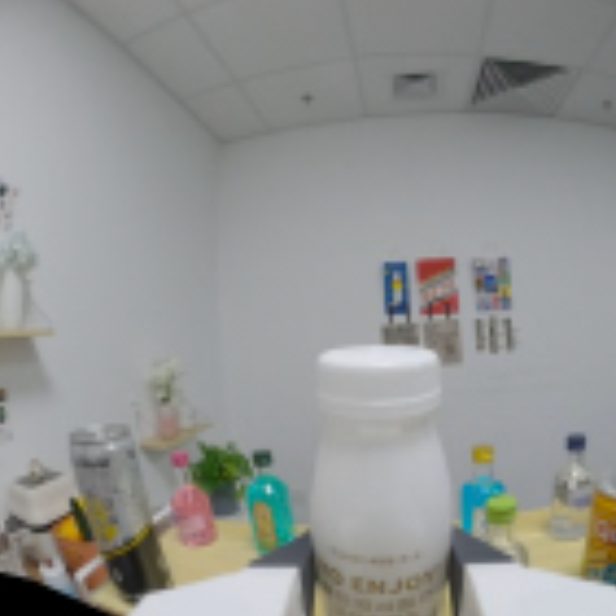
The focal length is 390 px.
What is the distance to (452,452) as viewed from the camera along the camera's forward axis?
1.858m

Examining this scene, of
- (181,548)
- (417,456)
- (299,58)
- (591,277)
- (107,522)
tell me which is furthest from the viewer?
(591,277)

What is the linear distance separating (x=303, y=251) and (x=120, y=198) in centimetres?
107.2

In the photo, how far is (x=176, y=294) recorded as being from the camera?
1.800 m

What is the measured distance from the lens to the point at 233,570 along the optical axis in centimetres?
27.4

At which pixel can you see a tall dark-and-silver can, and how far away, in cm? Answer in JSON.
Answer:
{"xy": [111, 508], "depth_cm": 21.3}

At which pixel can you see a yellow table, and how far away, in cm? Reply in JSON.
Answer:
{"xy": [543, 557], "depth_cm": 21.9}

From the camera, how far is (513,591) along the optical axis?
6.0 cm

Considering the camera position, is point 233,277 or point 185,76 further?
point 233,277

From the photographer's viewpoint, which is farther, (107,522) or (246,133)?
(246,133)

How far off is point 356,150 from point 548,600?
7.546ft

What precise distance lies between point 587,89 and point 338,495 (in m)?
2.437

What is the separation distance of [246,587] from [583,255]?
231.8 centimetres

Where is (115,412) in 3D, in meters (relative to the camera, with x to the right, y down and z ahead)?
(-0.738, 0.365, 1.267)

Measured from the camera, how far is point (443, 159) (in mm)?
1987

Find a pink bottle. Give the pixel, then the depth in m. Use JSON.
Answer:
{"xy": [176, 513], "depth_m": 0.325}

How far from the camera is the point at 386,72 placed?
1.657 metres

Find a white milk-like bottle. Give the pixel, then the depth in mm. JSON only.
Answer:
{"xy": [382, 491], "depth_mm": 85}

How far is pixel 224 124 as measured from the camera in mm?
2100

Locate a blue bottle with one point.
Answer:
(482, 491)

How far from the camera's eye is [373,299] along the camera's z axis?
2.022 meters

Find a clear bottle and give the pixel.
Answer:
(574, 487)

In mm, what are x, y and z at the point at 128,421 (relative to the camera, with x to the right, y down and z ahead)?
(-718, 417, 1333)
